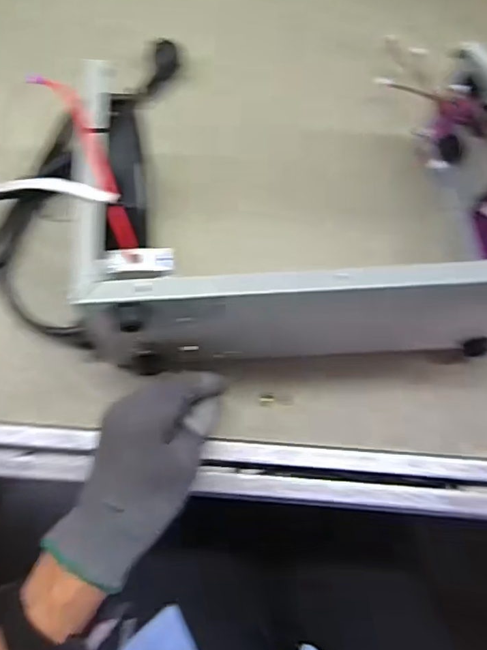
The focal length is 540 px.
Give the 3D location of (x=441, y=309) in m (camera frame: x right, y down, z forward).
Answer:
(0.166, -0.017, 0.475)

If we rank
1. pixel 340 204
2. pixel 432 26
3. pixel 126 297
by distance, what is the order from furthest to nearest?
pixel 432 26
pixel 340 204
pixel 126 297

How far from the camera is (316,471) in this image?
0.47 metres

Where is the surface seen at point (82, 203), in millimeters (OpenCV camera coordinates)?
(-112, -85, 360)

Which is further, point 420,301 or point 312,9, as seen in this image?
point 312,9

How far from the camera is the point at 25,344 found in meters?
0.49

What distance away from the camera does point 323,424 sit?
18.79 inches

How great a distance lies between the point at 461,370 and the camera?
490 millimetres

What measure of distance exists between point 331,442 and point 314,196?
239mm

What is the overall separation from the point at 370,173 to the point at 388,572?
1.227 feet

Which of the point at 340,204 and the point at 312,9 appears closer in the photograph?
the point at 340,204

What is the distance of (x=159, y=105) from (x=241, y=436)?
1.147 ft

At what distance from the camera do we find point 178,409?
1.282 feet

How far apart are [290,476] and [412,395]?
122 millimetres

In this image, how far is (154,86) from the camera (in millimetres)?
568

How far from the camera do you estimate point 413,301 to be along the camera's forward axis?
484mm

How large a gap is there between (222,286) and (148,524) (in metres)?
0.16

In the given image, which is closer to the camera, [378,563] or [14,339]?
[14,339]

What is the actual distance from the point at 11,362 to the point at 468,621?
1.05 meters

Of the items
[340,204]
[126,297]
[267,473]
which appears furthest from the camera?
[340,204]

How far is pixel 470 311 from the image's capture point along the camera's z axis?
461 mm

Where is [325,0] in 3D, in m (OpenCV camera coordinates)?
(0.108, -0.427, 0.667)

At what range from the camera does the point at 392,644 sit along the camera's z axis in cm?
54.2
